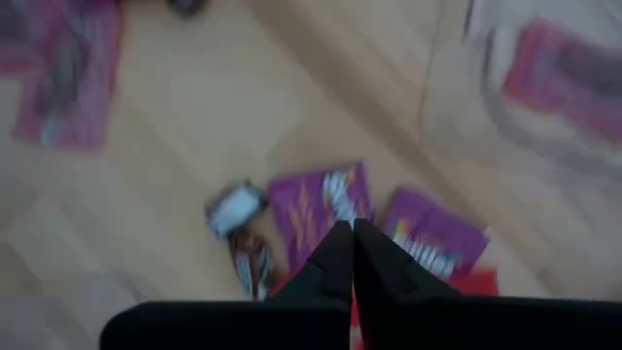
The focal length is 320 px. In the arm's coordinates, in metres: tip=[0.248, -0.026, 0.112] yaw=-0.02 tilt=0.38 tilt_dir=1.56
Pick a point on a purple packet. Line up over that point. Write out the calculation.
Purple packet: at (316, 198)
Going straight down, the gripper lands at: (329, 206)
Error right in the image ≈ -0.009 m
Error up in the image ≈ 0.005 m
Image right, in the arm's axes = (cos(yaw), sin(yaw)) = (cos(-0.02), sin(-0.02)) = (1.000, -0.020)
Image up, in the arm's axes = (-sin(yaw), cos(yaw)) = (0.020, 1.000)
Move = error right · image right + error up · image up = -0.009 · (1.000, -0.020) + 0.005 · (0.020, 1.000) = (-0.009, 0.005) m
New position = tip + move = (0.248, -0.026) + (-0.009, 0.005) = (0.239, -0.021) m
Length of the move = √((-0.009)² + 0.005²) = 0.010 m
Lined up before moving (within 0.02 m)? 0.010 < 0.02, so yes
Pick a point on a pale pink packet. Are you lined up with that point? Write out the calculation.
Pale pink packet: at (68, 87)
Going straight down, the gripper lands at: (329, 206)
Error right in the image ≈ -0.192 m
Error up in the image ≈ 0.086 m
Image right, in the arm's axes = (cos(yaw), sin(yaw)) = (cos(-0.02), sin(-0.02)) = (1.000, -0.020)
Image up, in the arm's axes = (-sin(yaw), cos(yaw)) = (0.020, 1.000)
Move = error right · image right + error up · image up = -0.192 · (1.000, -0.020) + 0.086 · (0.020, 1.000) = (-0.190, 0.090) m
New position = tip + move = (0.248, -0.026) + (-0.190, 0.090) = (0.058, 0.064) m
Length of the move = √((-0.190)² + 0.090²) = 0.210 m
Lined up (within 0.02 m)? 0.210 ≥ 0.02, so no
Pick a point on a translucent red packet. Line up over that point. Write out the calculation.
Translucent red packet: at (565, 76)
Going straight down, the gripper lands at: (329, 206)
Error right in the image ≈ 0.179 m
Error up in the image ≈ 0.099 m
Image right, in the arm's axes = (cos(yaw), sin(yaw)) = (cos(-0.02), sin(-0.02)) = (1.000, -0.020)
Image up, in the arm's axes = (-sin(yaw), cos(yaw)) = (0.020, 1.000)
Move = error right · image right + error up · image up = 0.179 · (1.000, -0.020) + 0.099 · (0.020, 1.000) = (0.181, 0.095) m
New position = tip + move = (0.248, -0.026) + (0.181, 0.095) = (0.429, 0.069) m
Length of the move = √(0.181² + 0.095²) = 0.204 m
Lined up before moving (within 0.02 m)? 0.204 ≥ 0.02, so no
